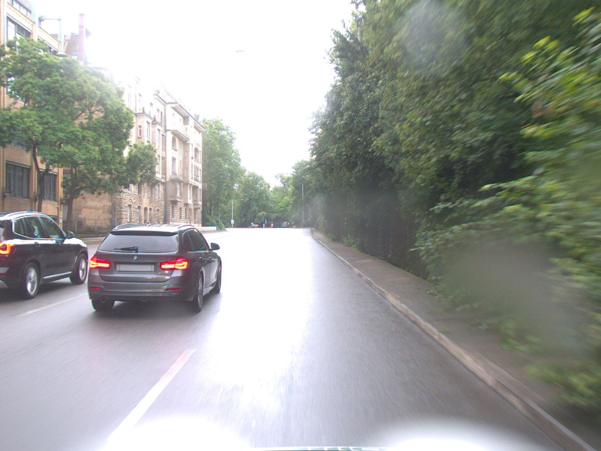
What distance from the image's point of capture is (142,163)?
56245 millimetres

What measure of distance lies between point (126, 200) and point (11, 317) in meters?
61.9

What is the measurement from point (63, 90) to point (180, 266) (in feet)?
133

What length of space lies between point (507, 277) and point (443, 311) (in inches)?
56.1

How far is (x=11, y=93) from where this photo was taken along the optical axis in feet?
178

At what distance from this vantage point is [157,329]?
8.82 m

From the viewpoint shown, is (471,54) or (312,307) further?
(312,307)

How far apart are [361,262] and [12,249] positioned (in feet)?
41.0

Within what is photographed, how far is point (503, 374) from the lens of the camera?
5.71 m

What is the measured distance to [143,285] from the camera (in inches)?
351

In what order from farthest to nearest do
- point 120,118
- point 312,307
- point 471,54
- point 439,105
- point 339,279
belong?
point 120,118 → point 339,279 → point 312,307 → point 439,105 → point 471,54

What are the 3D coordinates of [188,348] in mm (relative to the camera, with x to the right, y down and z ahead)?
(-1366, 1429, 7427)

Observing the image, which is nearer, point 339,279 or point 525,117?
point 525,117

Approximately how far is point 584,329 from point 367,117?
58.0 feet

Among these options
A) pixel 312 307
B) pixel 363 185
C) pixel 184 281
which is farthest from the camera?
pixel 363 185

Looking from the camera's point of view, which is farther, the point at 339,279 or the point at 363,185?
the point at 363,185

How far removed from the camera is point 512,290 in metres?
8.73

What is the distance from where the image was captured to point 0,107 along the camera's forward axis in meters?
50.9

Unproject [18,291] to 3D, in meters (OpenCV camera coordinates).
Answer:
(-5.22, 1.16, 11.31)

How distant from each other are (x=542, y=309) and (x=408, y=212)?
27.4 feet

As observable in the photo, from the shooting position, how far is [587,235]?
3819 mm

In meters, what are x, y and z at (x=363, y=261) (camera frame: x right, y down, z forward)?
(2.18, 1.20, 21.14)

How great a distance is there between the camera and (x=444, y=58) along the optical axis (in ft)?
26.4
